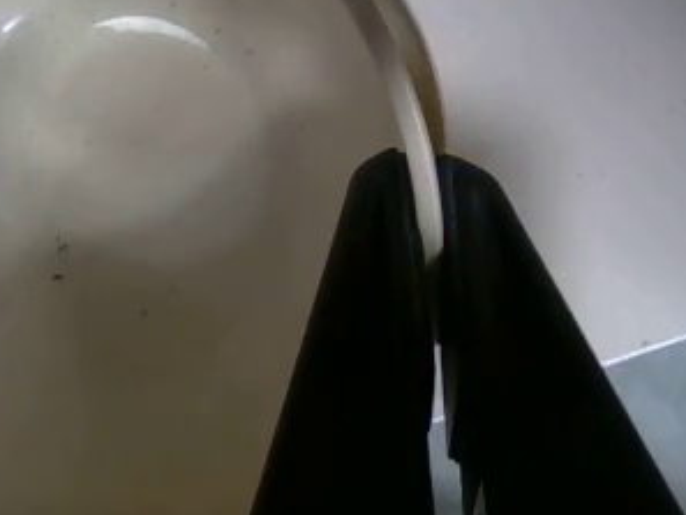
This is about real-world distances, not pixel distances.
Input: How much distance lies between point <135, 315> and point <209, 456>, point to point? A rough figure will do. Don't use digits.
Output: forty millimetres
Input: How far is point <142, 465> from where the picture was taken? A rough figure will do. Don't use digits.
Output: one hundred sixty-seven millimetres
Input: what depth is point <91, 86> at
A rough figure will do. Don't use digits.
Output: one hundred seventy-seven millimetres
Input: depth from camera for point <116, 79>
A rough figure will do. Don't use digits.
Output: one hundred seventy-six millimetres
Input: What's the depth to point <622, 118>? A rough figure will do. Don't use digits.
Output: one hundred sixty-eight millimetres
